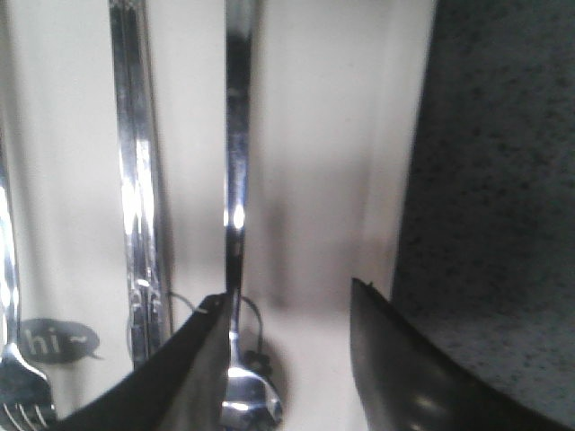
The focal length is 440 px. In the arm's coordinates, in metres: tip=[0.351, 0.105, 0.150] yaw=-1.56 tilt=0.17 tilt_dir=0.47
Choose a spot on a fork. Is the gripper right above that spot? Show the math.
Fork: at (27, 410)
Where the gripper would land: (302, 276)
Offset right in the picture ≈ -0.097 m
Offset up in the picture ≈ -0.045 m
Picture right, in the arm's axes = (cos(yaw), sin(yaw)) = (cos(-1.56), sin(-1.56)) = (0.011, -1.000)
Picture up, in the arm's axes = (-sin(yaw), cos(yaw)) = (1.000, 0.011)
Move = offset right · picture right + offset up · picture up = -0.097 · (0.011, -1.000) + (-0.045) · (1.000, 0.011) = (-0.046, 0.097) m
New position = tip + move = (0.351, 0.105) + (-0.046, 0.097) = (0.305, 0.202) m
Length of the move = √((-0.046)² + 0.097²) = 0.107 m
Lined up (within 0.02 m)? 0.107 ≥ 0.02, so no
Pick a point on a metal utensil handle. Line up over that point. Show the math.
Metal utensil handle: at (137, 130)
Where the gripper would land: (302, 276)
Offset right in the picture ≈ -0.050 m
Offset up in the picture ≈ 0.051 m
Picture right, in the arm's axes = (cos(yaw), sin(yaw)) = (cos(-1.56), sin(-1.56)) = (0.011, -1.000)
Picture up, in the arm's axes = (-sin(yaw), cos(yaw)) = (1.000, 0.011)
Move = offset right · picture right + offset up · picture up = -0.050 · (0.011, -1.000) + 0.051 · (1.000, 0.011) = (0.050, 0.051) m
New position = tip + move = (0.351, 0.105) + (0.050, 0.051) = (0.401, 0.156) m
Length of the move = √(0.050² + 0.051²) = 0.071 m
Lined up before moving (within 0.02 m)? 0.071 ≥ 0.02, so no
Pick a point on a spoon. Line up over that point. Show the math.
Spoon: at (252, 404)
Where the gripper would land: (302, 276)
Offset right in the picture ≈ -0.020 m
Offset up in the picture ≈ -0.049 m
Picture right, in the arm's axes = (cos(yaw), sin(yaw)) = (cos(-1.56), sin(-1.56)) = (0.011, -1.000)
Picture up, in the arm's axes = (-sin(yaw), cos(yaw)) = (1.000, 0.011)
Move = offset right · picture right + offset up · picture up = -0.020 · (0.011, -1.000) + (-0.049) · (1.000, 0.011) = (-0.049, 0.019) m
New position = tip + move = (0.351, 0.105) + (-0.049, 0.019) = (0.302, 0.124) m
Length of the move = √((-0.049)² + 0.019²) = 0.053 m
Lined up before moving (within 0.02 m)? 0.053 ≥ 0.02, so no
